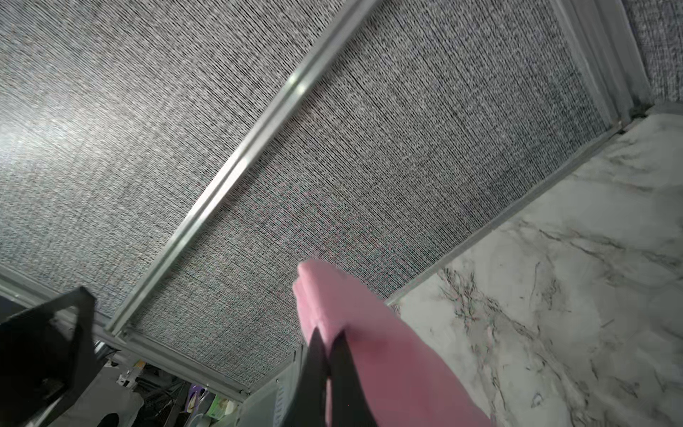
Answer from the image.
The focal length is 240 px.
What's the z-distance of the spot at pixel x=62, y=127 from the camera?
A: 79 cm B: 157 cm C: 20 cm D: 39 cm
D
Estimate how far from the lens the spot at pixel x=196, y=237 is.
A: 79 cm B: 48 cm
B
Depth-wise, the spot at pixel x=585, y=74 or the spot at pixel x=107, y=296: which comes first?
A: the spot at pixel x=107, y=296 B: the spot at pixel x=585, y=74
B
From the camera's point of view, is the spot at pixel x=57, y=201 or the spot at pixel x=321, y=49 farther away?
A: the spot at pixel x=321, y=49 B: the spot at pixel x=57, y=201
B
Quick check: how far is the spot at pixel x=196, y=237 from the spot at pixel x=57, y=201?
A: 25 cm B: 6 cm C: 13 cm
A
